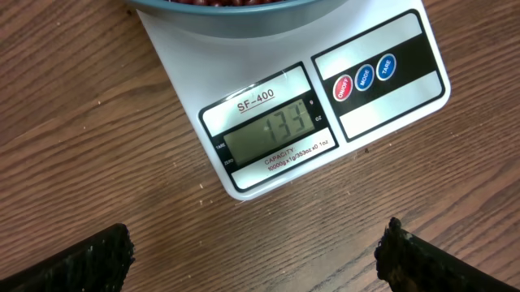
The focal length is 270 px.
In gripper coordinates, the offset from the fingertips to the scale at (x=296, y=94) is 1 in right, 1 in up and 3 in forward.
